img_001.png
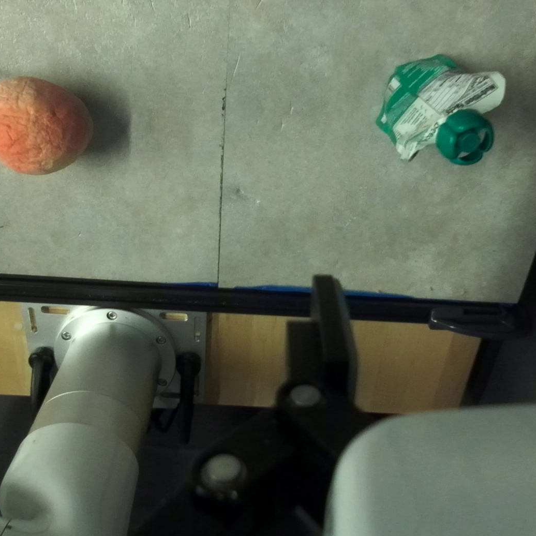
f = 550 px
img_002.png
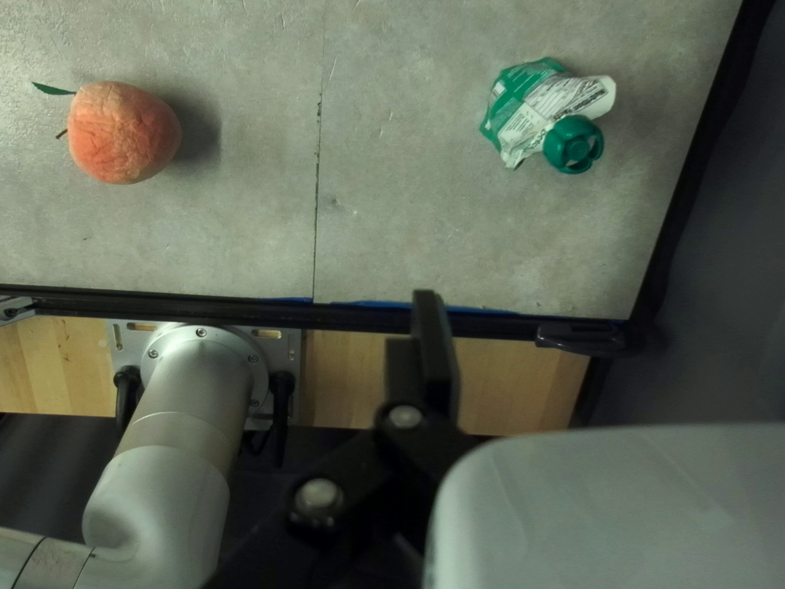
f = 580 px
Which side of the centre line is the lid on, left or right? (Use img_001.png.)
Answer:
right
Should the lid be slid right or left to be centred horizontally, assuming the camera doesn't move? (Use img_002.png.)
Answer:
left
